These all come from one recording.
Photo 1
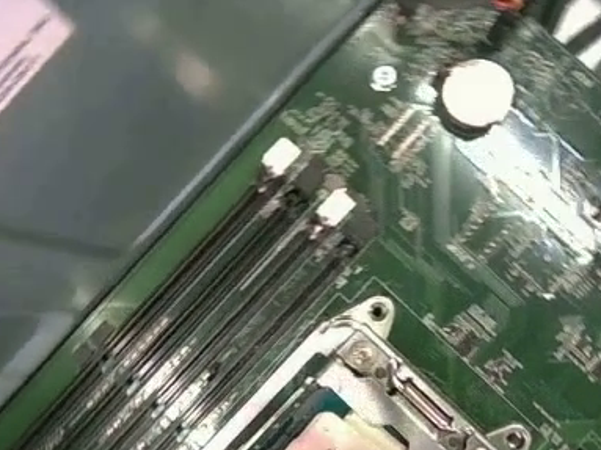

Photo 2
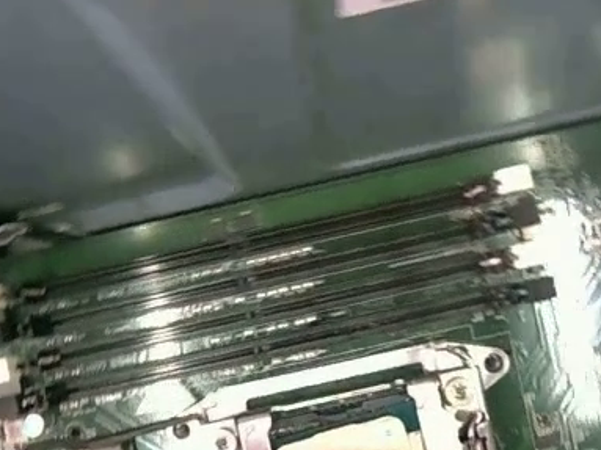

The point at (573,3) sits 10.0 centimetres from the camera.
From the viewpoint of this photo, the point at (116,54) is 8.5 centimetres away.
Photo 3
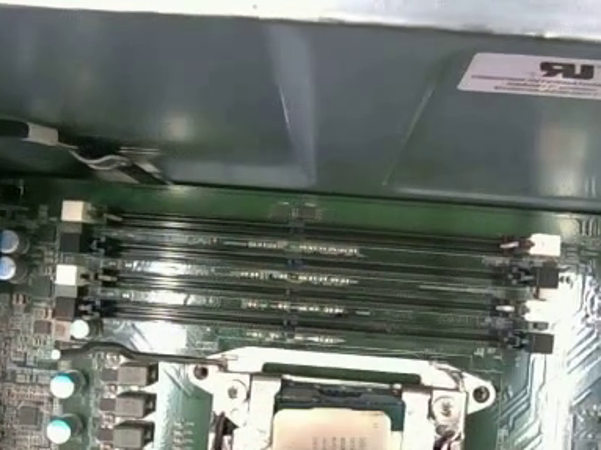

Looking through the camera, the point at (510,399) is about 20.3 centimetres away.
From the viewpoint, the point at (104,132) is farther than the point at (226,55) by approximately 6.5 centimetres.
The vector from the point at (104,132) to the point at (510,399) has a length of 15.3 centimetres.
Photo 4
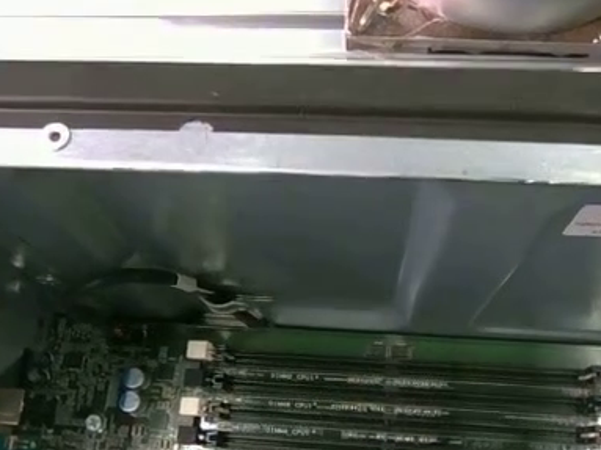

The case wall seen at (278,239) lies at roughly 16.4 centimetres from the camera.
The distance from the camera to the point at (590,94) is 9.5 centimetres.
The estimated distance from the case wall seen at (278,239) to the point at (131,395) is 10.4 centimetres.
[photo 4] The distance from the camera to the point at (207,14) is 33.3 centimetres.
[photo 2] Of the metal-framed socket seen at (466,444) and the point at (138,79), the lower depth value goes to the point at (138,79).
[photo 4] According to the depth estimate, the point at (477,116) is 9.7 centimetres from the camera.
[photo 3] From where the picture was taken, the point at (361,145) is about 15.3 centimetres away.
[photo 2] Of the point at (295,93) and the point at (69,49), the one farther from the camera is the point at (295,93).
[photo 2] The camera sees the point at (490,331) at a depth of 18.1 centimetres.
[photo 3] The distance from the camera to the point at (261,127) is 14.9 centimetres.
